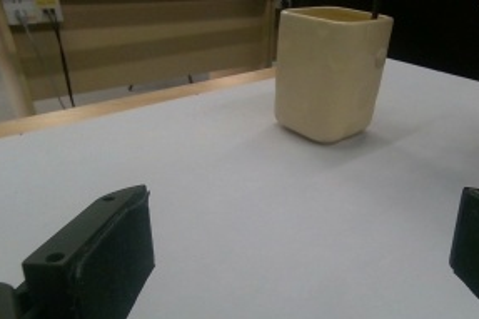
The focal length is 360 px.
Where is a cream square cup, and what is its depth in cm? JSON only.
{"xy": [332, 70], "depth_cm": 30.5}
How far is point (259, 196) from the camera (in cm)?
27.6
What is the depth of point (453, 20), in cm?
89.0
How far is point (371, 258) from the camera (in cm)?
22.5
